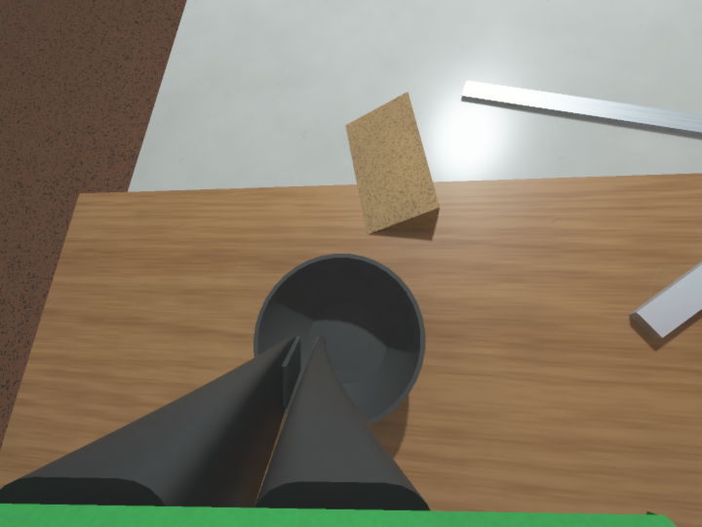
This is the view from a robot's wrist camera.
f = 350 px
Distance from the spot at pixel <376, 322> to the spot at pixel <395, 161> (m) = 0.134
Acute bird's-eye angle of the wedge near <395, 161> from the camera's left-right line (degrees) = 80
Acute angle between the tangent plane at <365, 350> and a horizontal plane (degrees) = 0
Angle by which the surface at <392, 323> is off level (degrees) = 44
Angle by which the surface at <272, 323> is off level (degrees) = 71
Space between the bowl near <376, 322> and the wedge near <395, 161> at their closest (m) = 0.045
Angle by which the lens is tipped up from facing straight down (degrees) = 19
